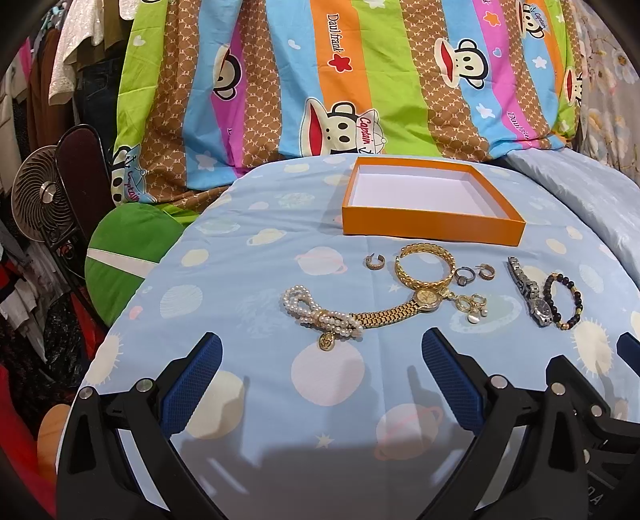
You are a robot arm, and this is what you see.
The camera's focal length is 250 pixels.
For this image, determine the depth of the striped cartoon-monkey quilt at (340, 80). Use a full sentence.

Seen from the camera, the striped cartoon-monkey quilt at (340, 80) lies at a depth of 515 millimetres.

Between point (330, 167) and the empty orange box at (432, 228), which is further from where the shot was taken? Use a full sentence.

Of the empty orange box at (432, 228) and point (330, 167), the one sitting further away is point (330, 167).

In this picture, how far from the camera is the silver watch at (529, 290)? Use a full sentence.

From the viewpoint of this photo, the silver watch at (529, 290) is 158 millimetres away.

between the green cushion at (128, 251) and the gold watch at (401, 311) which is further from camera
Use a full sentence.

Comparing the green cushion at (128, 251) with the gold watch at (401, 311), the object at greater depth is the green cushion.

